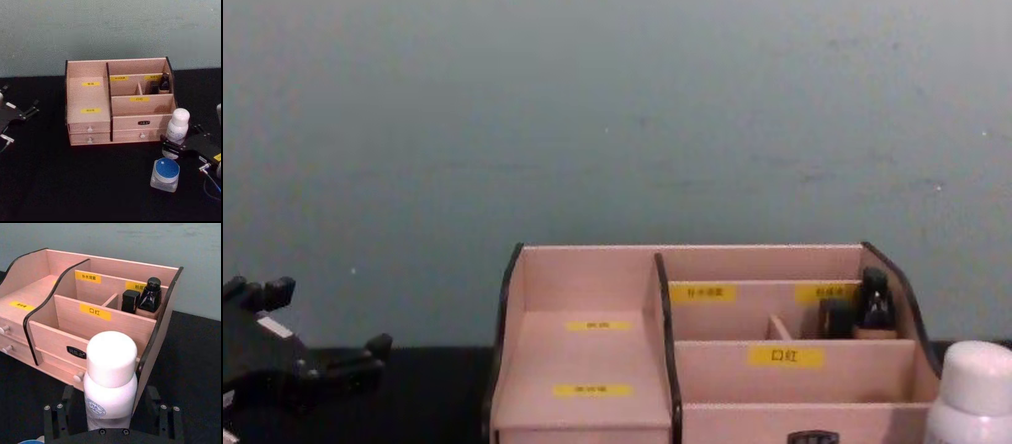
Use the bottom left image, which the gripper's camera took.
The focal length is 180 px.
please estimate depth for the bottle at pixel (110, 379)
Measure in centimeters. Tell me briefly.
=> Roughly 12.2 cm from the viewpoint.
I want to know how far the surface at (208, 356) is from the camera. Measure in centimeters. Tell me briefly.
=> Estimated at 32.8 cm.
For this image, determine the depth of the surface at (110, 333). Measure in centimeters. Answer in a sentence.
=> It's 13.3 cm away.
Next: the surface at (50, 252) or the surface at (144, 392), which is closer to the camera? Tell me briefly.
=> The surface at (144, 392).
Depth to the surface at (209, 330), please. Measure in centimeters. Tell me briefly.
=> 38.9 cm.
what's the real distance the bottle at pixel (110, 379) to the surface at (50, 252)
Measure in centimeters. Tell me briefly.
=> roughly 34.3 cm
